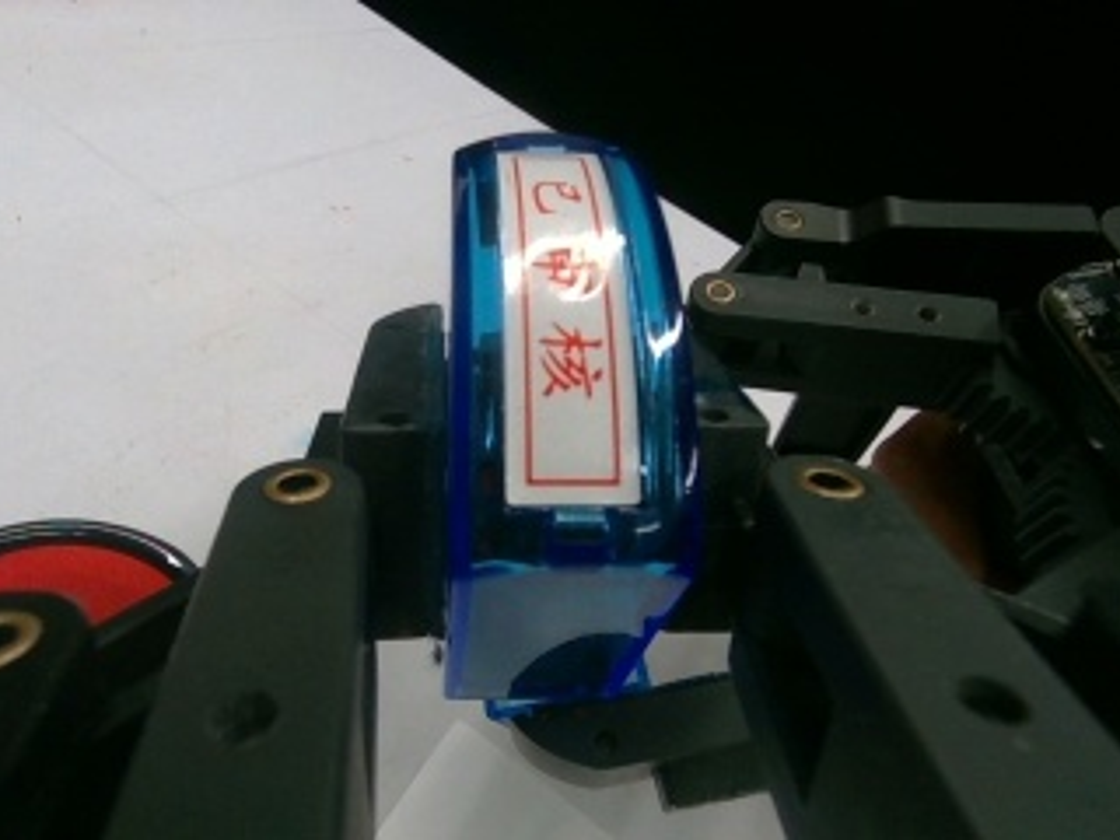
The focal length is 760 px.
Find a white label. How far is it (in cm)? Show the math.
Pixel: (568, 327)
Endpoints: (505, 331), (628, 328)
Span in the image = sqrt((628 - 505)^2 + (331 - 328)^2) = 123 px
Physical span ≈ 1.3 cm
Distance from the camera = focal length * physical span / span in the image = 760 * 1.3 / 123 = 8.0 cm
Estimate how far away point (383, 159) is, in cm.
36.5
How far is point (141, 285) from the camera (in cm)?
24.0
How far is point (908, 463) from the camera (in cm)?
14.8
